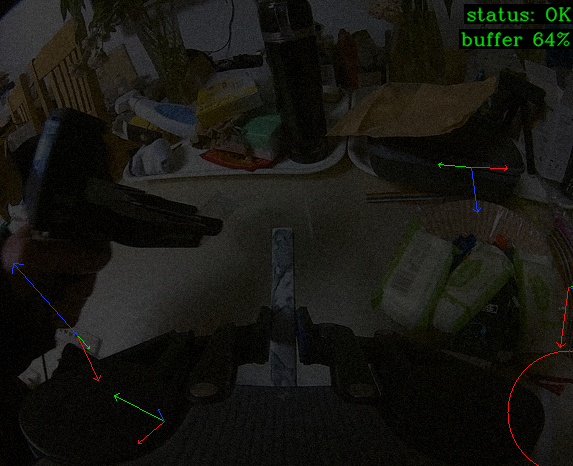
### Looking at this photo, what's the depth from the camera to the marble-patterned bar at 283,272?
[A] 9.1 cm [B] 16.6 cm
B

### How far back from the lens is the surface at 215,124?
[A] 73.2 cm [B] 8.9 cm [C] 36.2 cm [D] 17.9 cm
C

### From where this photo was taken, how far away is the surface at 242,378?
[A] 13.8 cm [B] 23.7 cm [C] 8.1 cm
B

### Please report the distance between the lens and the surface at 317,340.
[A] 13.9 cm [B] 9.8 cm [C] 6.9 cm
B

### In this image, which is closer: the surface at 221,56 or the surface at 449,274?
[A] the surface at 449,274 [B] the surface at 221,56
A

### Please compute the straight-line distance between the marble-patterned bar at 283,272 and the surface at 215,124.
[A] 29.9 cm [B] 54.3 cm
A

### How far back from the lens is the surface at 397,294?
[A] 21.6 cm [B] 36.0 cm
A

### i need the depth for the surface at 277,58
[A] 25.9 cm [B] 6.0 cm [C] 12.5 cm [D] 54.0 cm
A

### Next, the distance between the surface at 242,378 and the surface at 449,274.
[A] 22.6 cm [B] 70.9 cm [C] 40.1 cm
A

